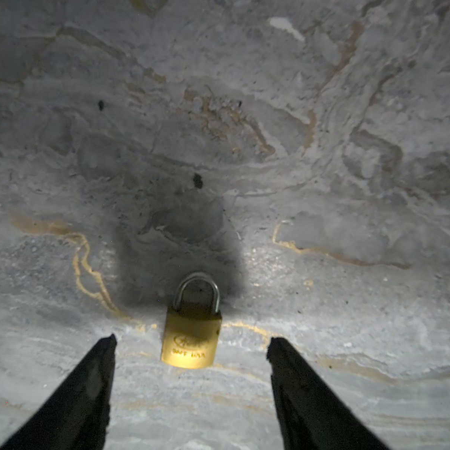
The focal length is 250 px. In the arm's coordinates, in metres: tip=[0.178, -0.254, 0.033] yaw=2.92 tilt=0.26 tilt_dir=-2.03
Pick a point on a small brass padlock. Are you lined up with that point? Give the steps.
Small brass padlock: at (191, 342)
Where the gripper would land: (189, 330)
Gap right in the picture ≈ 0.001 m
Gap up in the picture ≈ -0.006 m
Picture right, in the arm's axes = (cos(yaw), sin(yaw)) = (cos(2.92), sin(2.92)) = (-0.976, 0.220)
Picture up, in the arm's axes = (-sin(yaw), cos(yaw)) = (-0.220, -0.976)
Move = gap right × picture right + gap up × picture up = 0.001 × (-0.976, 0.220) + (-0.006) × (-0.220, -0.976) = (0.000, 0.006) m
Goal = tip + move = (0.178, -0.254) + (0.000, 0.006) = (0.178, -0.248) m
Length of the move = √(0.000² + 0.006²) = 0.006 m
Lined up (within 0.02 m)? 0.006 < 0.02, so yes
